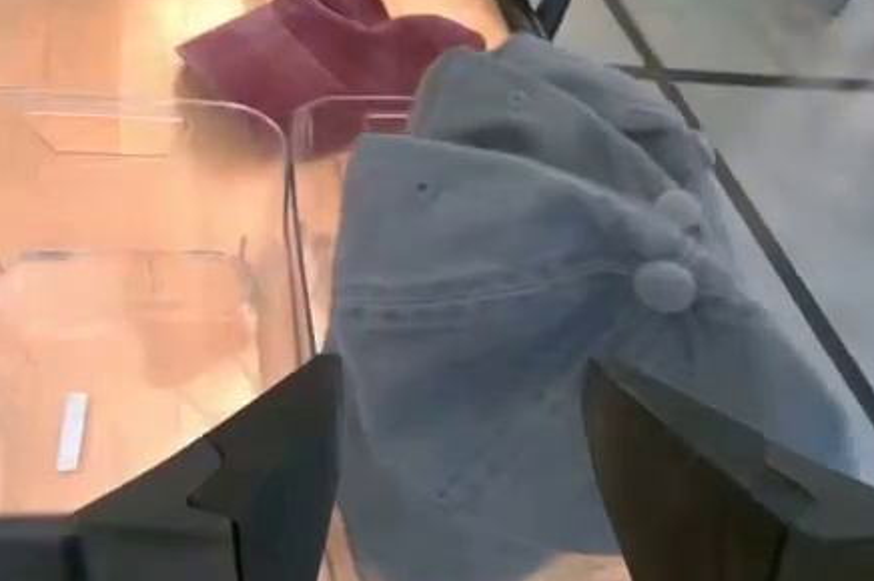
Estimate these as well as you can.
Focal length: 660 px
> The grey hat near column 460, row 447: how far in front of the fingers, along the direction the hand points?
Roughly 87 millimeters
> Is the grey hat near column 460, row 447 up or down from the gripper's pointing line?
Down
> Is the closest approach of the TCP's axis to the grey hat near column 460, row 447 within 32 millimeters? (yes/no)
No
